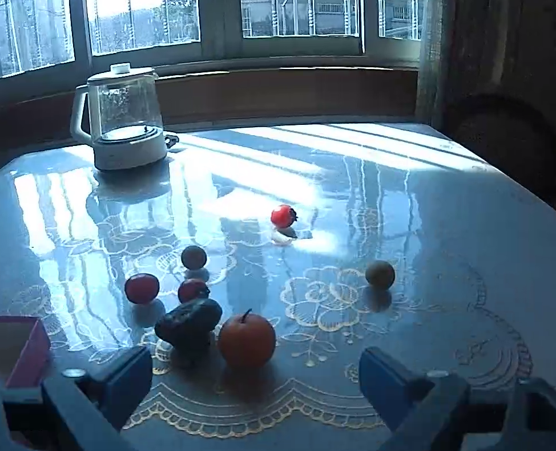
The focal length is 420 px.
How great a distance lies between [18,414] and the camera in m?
0.072

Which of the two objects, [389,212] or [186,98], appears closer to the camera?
[389,212]

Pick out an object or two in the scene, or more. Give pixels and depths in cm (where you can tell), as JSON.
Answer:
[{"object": "desk", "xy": [466, 265], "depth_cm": 38.2}, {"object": "glossy counter", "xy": [466, 231], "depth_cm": 44.5}, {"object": "glass kettle", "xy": [121, 116]}]

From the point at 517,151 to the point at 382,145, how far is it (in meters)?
0.709

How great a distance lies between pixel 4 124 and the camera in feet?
3.816

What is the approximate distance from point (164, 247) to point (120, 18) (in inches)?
43.58

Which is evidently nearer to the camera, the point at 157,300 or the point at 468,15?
the point at 157,300

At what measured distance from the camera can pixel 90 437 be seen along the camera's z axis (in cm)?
6.0

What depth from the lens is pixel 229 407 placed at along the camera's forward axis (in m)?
0.247

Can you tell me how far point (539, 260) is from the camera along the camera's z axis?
38.4cm

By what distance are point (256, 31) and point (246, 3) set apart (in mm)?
99

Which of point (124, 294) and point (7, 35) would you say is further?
point (7, 35)

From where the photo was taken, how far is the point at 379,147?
0.732 m

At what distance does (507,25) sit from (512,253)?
1.039 meters

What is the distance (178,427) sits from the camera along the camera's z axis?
0.232m

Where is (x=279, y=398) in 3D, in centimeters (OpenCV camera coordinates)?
(0.2, 10.9, 25.3)

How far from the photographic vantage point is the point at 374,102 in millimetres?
1228

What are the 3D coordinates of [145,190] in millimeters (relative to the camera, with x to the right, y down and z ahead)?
(-188, -51, 582)
